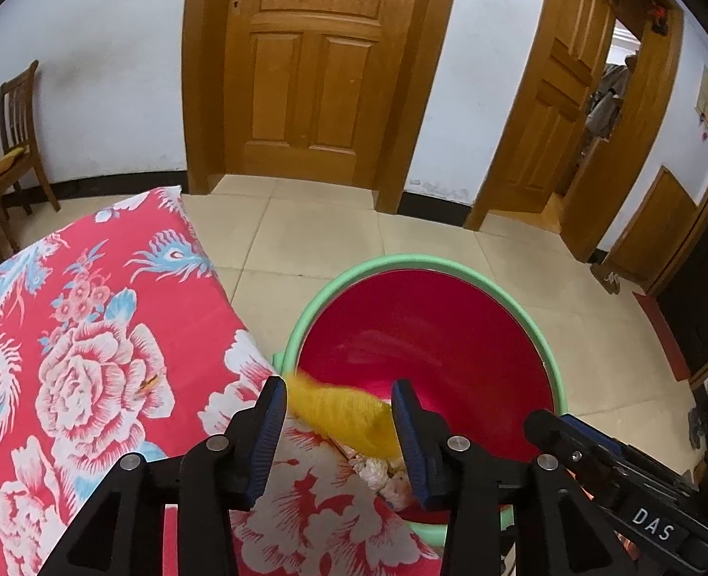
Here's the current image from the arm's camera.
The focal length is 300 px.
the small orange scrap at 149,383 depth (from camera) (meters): 0.15
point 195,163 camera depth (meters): 1.15
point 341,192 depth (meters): 1.44
